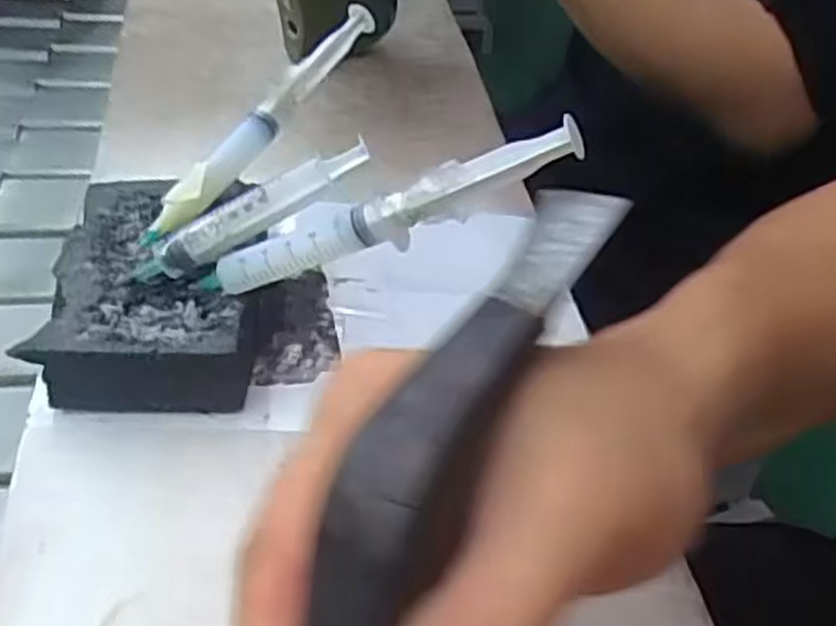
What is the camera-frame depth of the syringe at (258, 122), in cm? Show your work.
Opposite edges: (371, 12), (143, 244)
Actual span across the view ≈ 15.9 cm
Apparent span = √((371 − 143)² + (244 − 12)²) = 325 px
Focal length ≈ 840 px
Distance from the camera = focal length × actual span ÷ apparent span = 840 × 15.9 ÷ 325 = 41.1 cm
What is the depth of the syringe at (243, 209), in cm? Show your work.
Opposite edges: (137, 280), (368, 147)
Actual span across the view ≈ 10.9 cm
Apparent span = √((368 − 137)² + (280 − 147)²) = 267 px
Distance from the camera = focal length × actual span ÷ apparent span = 840 × 10.9 ÷ 267 = 34.3 cm
